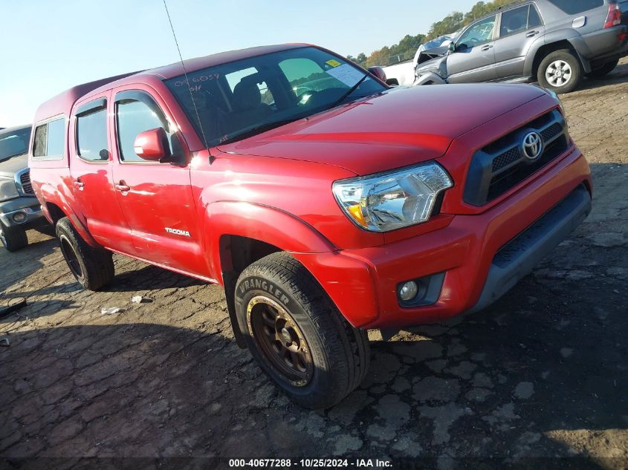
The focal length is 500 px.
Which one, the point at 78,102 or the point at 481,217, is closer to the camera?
the point at 481,217

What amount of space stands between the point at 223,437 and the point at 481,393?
4.30 feet

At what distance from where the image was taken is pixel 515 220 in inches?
88.6

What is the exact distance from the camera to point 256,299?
2.57 m

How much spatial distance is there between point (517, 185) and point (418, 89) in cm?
109

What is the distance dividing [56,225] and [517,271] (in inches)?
180

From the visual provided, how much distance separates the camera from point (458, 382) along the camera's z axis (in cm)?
254

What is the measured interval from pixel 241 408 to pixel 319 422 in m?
0.49

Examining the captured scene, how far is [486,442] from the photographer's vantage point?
6.97ft

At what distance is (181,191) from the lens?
2930 mm

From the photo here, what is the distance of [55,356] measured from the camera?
3.91 metres

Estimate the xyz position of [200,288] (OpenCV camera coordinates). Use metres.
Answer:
(-1.05, 0.50, 4.62)

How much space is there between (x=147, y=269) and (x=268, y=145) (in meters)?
3.55

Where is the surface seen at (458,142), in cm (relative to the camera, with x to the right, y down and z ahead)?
(62, -40, 216)

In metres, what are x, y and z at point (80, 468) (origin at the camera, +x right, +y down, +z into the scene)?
(-1.21, 1.21, 2.59)

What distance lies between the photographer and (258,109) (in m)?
3.15

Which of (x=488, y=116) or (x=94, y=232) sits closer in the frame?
(x=488, y=116)

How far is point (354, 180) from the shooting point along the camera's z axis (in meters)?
2.07

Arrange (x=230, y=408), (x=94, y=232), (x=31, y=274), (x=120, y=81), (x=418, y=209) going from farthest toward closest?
(x=31, y=274) → (x=94, y=232) → (x=120, y=81) → (x=230, y=408) → (x=418, y=209)

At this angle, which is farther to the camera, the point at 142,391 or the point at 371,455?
the point at 142,391

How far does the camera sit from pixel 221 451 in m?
2.46

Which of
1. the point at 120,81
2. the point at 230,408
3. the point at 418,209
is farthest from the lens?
the point at 120,81

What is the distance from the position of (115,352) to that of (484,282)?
2839 mm
